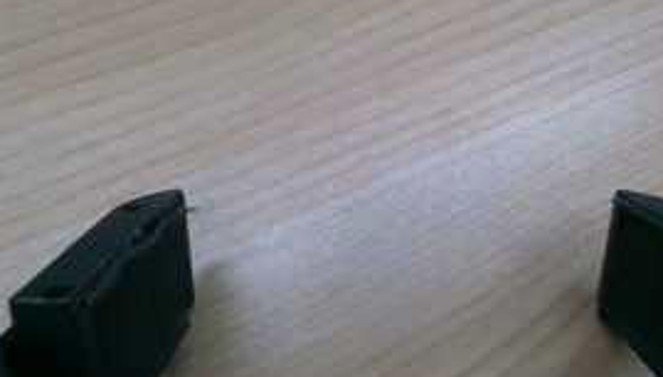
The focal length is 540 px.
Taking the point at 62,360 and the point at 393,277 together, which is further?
the point at 393,277

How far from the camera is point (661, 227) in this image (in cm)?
7.4

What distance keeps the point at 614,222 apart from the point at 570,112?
1.85 inches

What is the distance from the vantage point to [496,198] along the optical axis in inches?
4.49

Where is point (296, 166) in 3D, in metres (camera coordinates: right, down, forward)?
(-0.008, -0.005, 0.119)

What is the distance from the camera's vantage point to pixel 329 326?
0.335ft

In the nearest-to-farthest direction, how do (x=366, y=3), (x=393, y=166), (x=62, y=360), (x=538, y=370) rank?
(x=62, y=360), (x=538, y=370), (x=393, y=166), (x=366, y=3)

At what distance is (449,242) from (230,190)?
4.8 centimetres

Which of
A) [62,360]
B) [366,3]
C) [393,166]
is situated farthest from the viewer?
[366,3]

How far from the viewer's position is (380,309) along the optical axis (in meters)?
0.103

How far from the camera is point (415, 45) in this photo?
0.135m

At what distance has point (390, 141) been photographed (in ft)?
0.397

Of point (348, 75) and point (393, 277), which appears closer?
point (393, 277)

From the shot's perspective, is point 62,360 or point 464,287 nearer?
point 62,360

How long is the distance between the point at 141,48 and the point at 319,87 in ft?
0.155

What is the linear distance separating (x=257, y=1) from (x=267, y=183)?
56 mm

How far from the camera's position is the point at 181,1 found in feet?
0.473

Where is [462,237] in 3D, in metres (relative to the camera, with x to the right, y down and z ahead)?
(0.027, 0.010, 0.110)

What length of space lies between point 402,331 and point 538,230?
3.6 centimetres

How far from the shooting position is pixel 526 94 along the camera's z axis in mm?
127

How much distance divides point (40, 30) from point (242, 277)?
0.291 feet

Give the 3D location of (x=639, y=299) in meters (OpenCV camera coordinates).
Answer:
(0.047, 0.017, 0.079)

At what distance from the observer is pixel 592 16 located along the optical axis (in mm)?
138
